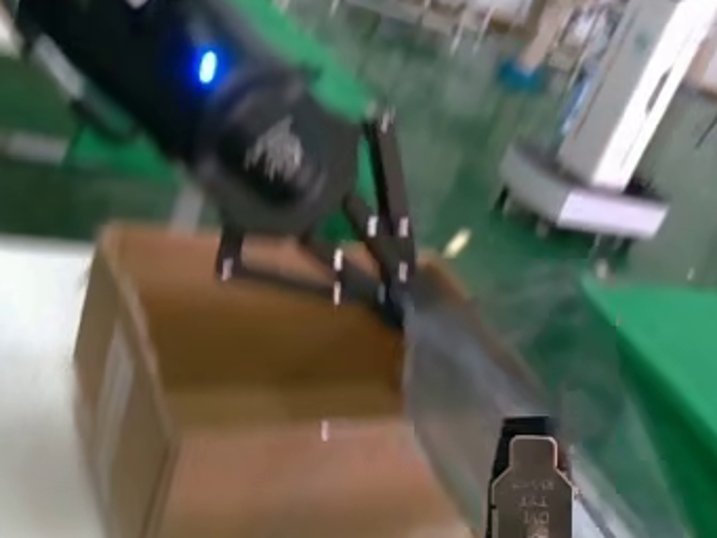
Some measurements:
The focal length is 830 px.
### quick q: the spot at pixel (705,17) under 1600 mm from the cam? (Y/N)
N

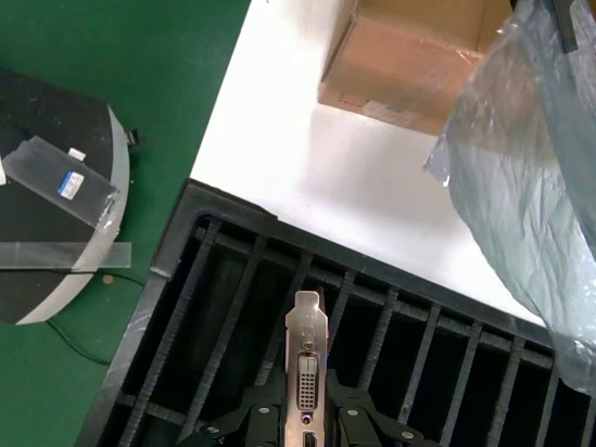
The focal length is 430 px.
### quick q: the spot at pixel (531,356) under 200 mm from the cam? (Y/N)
N

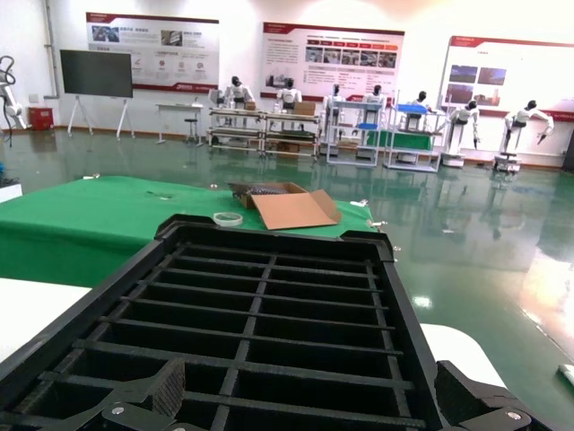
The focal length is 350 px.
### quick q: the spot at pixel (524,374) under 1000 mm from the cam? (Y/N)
N

